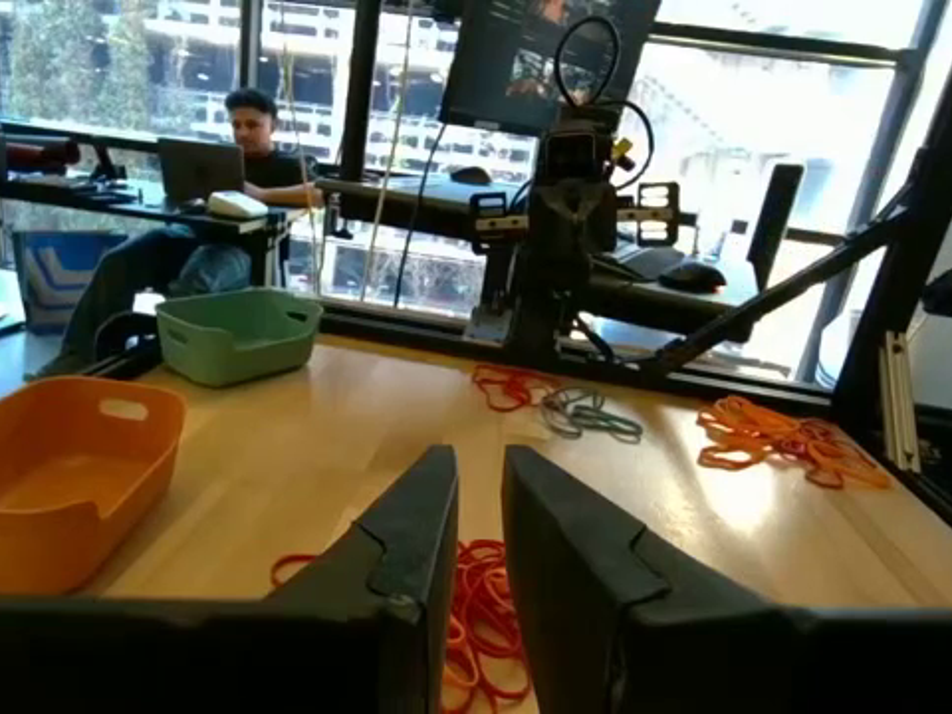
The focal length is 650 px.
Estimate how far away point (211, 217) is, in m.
1.998
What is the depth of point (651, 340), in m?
0.936
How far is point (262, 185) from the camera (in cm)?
233.4
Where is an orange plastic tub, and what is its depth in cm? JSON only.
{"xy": [20, 494], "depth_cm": 38.8}
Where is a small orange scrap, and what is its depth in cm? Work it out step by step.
Location: (752, 433)
Edge pixels: (703, 428), (869, 457)
Apparent size = √((869 - 703)² + (457 - 428)²) = 169 px
Real size ≈ 16.1 cm
Depth = focal length · real size / apparent size = 650 · 16.1 / 169 = 61.9 cm
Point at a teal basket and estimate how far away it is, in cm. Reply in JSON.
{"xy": [219, 346], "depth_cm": 56.9}
